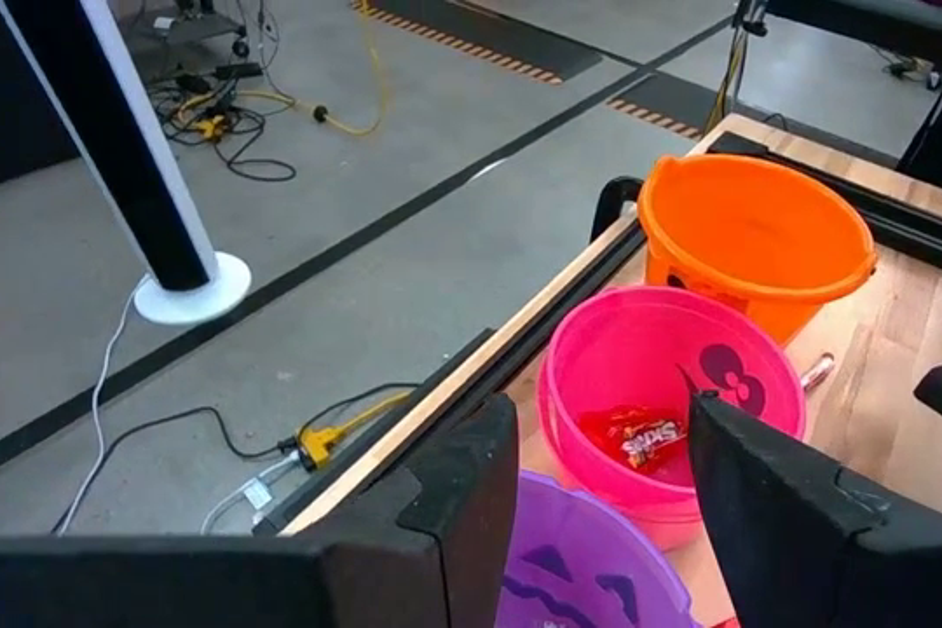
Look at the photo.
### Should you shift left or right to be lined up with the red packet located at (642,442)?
right

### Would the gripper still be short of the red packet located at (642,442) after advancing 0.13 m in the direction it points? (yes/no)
yes

